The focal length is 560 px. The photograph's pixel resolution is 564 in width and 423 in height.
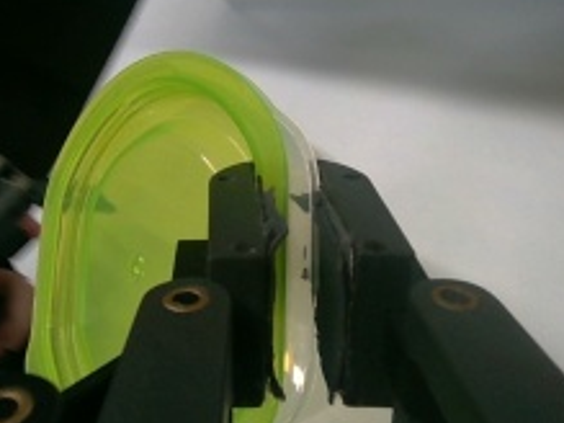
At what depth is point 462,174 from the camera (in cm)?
19.8

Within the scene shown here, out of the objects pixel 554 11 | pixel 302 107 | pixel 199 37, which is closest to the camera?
pixel 554 11

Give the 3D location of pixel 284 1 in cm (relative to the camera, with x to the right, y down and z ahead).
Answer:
(0.1, -11.7, 30.7)

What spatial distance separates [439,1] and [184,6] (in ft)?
0.747

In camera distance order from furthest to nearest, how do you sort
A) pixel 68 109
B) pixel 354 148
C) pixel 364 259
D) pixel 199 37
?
pixel 68 109
pixel 199 37
pixel 354 148
pixel 364 259

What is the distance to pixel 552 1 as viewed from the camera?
0.193m

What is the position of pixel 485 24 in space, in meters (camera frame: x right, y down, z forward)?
(0.075, -0.069, 0.210)

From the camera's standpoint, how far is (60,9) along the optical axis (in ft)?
3.764

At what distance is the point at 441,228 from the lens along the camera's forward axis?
19.7cm

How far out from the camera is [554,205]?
173mm

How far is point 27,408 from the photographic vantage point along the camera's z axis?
0.184 ft

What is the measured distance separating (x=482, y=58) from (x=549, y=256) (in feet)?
0.255

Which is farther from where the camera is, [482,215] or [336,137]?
[336,137]

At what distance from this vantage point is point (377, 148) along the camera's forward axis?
228 millimetres

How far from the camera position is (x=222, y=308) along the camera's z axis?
7.1 centimetres

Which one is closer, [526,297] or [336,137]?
[526,297]

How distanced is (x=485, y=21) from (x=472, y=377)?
0.597 ft

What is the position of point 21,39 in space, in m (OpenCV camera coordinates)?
(-0.553, -0.364, 1.127)

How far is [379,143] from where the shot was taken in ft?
0.749

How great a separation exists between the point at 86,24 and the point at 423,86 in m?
1.151

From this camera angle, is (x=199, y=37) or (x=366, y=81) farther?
(x=199, y=37)

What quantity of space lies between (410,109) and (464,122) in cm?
2.5

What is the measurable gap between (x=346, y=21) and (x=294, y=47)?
0.033m
